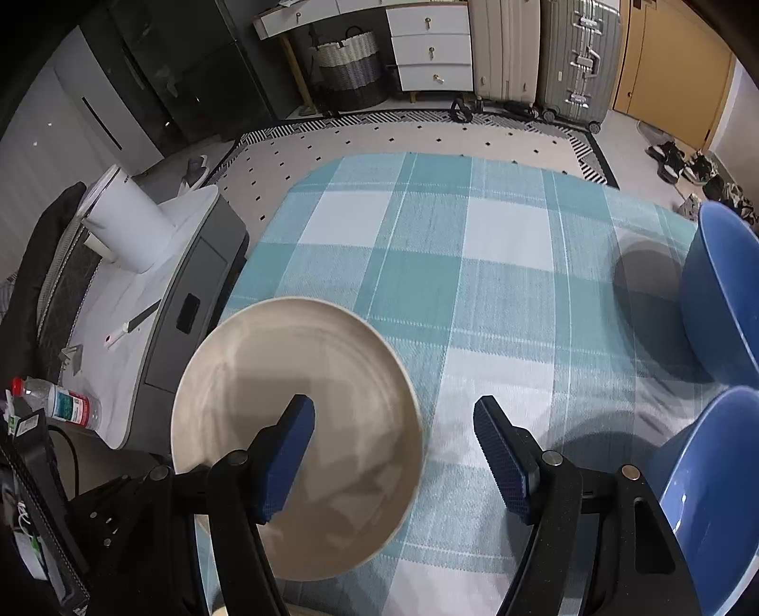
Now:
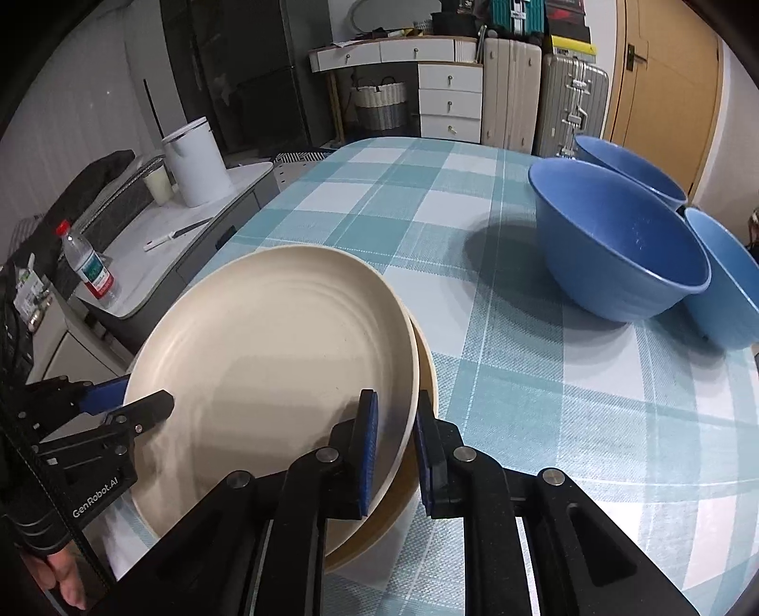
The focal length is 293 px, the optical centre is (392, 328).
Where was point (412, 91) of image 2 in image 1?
[383, 39]
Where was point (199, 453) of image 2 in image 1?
out of view
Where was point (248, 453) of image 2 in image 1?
out of view
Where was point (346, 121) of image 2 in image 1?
[312, 85]
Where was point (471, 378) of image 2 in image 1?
out of view
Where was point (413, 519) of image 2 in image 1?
out of view
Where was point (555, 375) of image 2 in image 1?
out of view
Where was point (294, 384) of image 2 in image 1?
out of view
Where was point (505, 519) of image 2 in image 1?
on the gripper
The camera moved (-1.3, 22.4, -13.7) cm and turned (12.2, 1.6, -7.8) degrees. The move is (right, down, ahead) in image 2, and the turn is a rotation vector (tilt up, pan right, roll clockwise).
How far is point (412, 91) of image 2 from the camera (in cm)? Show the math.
Same point in image 1: (383, 39)
Lens distortion: too large to triangulate
Estimated depth ≈ 130.2 cm
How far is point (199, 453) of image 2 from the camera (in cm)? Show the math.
Same point in image 1: out of view, so can't triangulate
Estimated depth ≈ 13.5 cm
